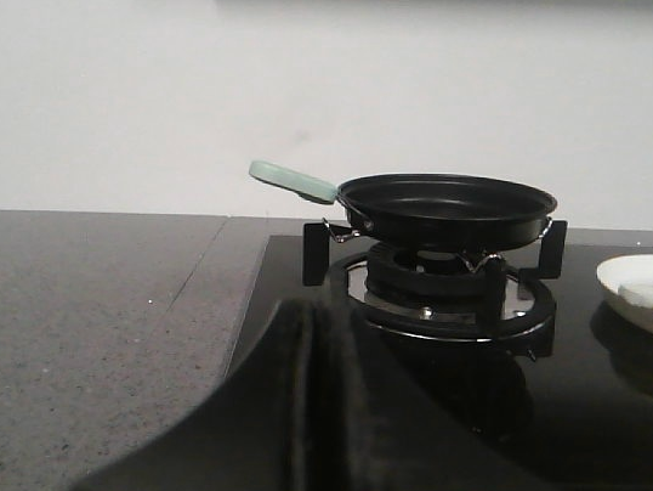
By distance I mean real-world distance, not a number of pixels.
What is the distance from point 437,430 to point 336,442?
0.015 metres

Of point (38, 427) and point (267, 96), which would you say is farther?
point (267, 96)

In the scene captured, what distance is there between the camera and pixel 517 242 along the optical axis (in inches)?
16.22

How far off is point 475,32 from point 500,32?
30 millimetres

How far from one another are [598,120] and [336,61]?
0.325 meters

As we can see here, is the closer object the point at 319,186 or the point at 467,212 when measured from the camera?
the point at 319,186

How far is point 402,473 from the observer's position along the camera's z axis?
63 mm

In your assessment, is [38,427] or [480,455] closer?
[480,455]

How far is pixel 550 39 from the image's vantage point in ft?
2.247

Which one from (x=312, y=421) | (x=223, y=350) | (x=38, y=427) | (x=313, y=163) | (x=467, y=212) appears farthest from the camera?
(x=313, y=163)

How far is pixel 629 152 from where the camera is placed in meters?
0.731

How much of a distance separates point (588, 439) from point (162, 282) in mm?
345

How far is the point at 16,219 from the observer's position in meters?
0.698

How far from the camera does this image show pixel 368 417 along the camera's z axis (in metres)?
0.076

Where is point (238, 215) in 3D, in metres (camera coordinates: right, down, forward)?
(-0.111, -0.037, 0.745)

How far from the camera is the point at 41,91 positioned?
690 millimetres

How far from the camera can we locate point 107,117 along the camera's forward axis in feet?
2.302

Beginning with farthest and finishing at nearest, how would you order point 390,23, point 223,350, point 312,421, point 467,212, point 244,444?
point 390,23 > point 467,212 > point 223,350 > point 312,421 > point 244,444

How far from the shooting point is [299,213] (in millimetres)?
746

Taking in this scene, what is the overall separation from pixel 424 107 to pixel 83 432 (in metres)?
0.534

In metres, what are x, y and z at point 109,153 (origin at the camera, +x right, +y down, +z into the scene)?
(-0.262, -0.111, 0.716)

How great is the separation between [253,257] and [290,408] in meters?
0.518

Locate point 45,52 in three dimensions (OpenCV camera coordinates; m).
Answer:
(-0.324, -0.222, 0.676)
